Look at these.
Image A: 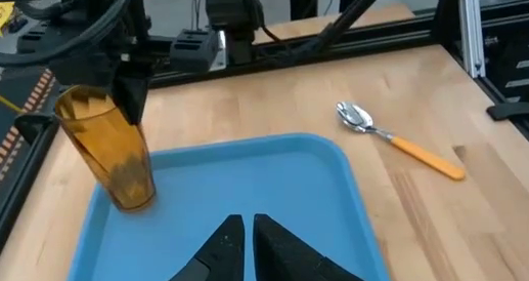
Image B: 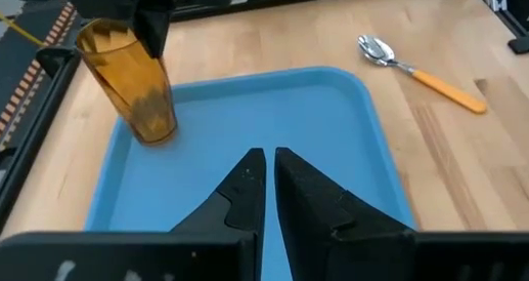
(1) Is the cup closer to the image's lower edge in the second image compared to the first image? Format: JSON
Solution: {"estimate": "no"}
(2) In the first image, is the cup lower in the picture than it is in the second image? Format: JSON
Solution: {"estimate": "yes"}
